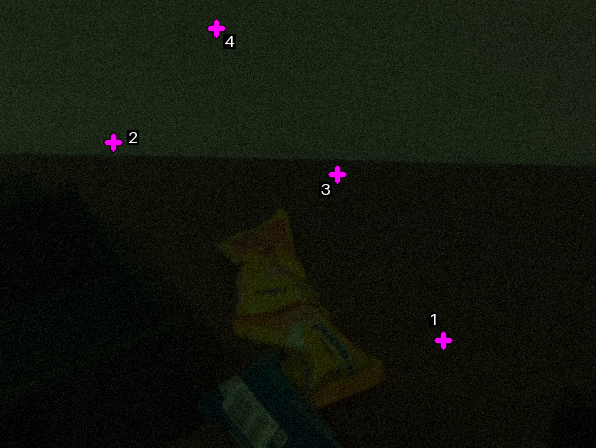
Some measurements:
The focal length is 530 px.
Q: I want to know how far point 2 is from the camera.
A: It's about 63.8 cm away.
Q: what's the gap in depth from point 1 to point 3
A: By about 23.3 cm.
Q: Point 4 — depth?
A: About 56.8 cm.
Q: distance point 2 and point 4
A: Looks like 18.9 cm.
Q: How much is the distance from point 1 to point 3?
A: Just about 27.4 cm.
